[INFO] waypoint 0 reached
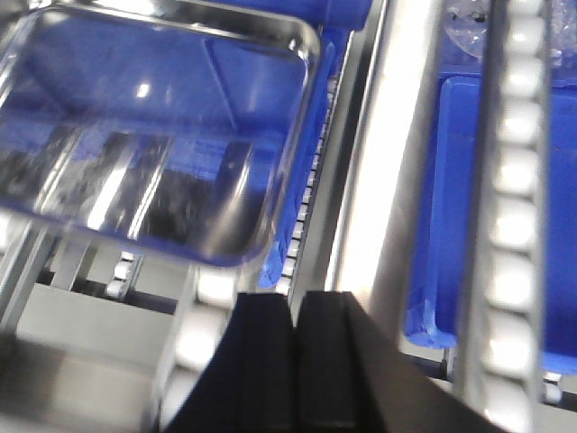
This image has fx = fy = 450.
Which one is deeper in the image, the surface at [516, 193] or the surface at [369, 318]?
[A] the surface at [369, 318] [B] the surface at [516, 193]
[B]
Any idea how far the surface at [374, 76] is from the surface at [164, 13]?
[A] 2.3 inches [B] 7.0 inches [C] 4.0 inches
[B]
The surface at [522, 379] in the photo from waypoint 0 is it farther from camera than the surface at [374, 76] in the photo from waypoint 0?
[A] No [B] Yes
[A]
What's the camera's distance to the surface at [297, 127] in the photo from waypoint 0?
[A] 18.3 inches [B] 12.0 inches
[B]
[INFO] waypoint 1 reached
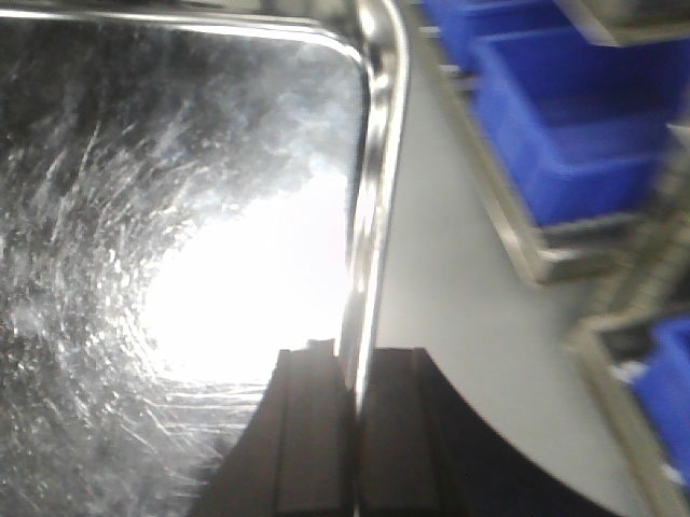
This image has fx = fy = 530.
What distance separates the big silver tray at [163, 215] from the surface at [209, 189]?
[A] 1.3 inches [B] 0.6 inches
[B]
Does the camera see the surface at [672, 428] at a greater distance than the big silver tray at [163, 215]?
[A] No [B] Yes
[B]
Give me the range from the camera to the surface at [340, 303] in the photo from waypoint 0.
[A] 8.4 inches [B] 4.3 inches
[B]
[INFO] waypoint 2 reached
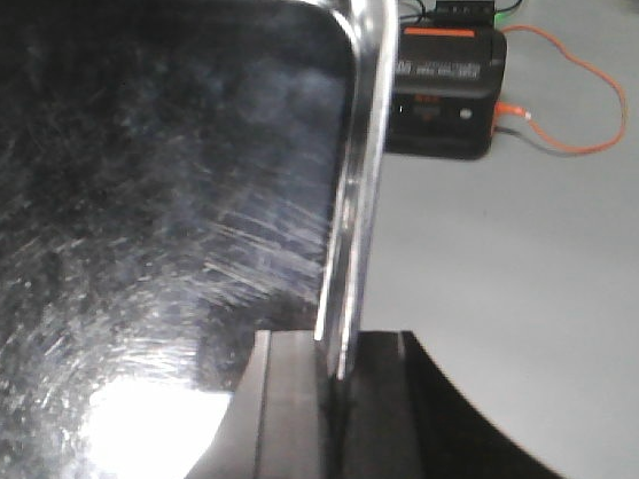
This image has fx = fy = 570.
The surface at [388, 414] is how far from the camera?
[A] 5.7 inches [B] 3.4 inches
[B]
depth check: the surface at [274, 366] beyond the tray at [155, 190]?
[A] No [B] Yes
[A]
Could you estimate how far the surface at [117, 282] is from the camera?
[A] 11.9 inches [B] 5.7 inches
[B]
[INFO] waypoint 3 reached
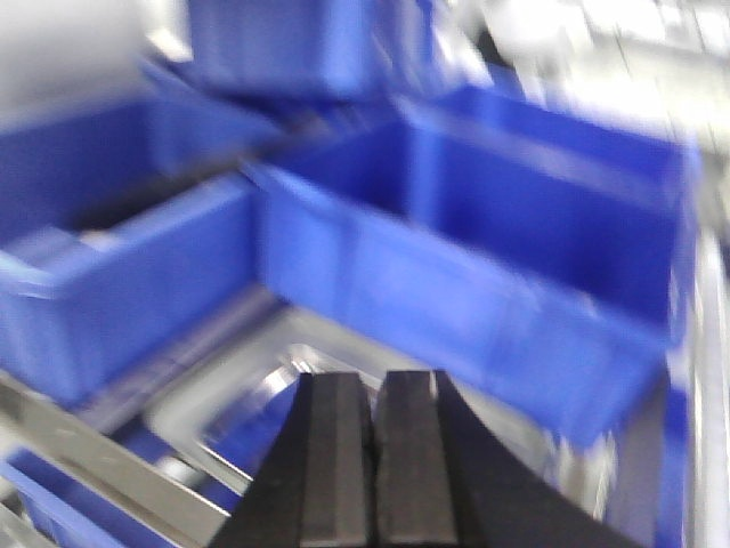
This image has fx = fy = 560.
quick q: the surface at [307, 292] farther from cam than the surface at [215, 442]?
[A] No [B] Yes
[B]
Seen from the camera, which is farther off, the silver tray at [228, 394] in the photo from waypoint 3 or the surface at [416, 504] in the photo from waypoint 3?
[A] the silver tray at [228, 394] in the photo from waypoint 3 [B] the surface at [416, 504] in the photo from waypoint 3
[A]
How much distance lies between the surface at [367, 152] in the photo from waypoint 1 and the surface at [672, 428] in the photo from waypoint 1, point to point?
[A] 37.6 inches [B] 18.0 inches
[A]
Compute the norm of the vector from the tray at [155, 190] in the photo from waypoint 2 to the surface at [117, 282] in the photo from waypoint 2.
1.0 inches
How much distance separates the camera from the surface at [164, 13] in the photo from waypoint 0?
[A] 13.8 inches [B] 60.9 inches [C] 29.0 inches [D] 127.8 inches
[A]
